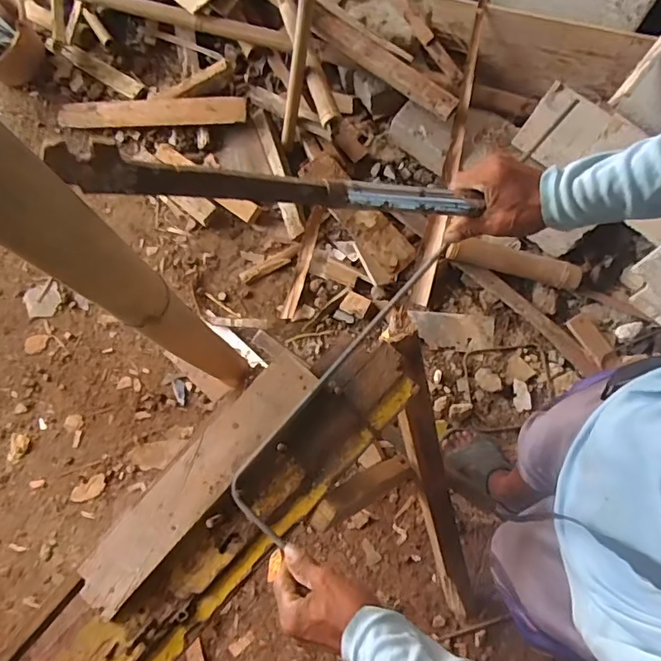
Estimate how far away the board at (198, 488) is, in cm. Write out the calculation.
Endpoints: (299, 361), (86, 604)
Physical span: about 35.2 cm
Span in the image = sqrt((299 - 86)^2 + (604 - 361)^2) = 323 px
Focal length: about 520 px
Depth = focal length * physical span / span in the image = 520 * 35.2 / 323 = 56.7 cm
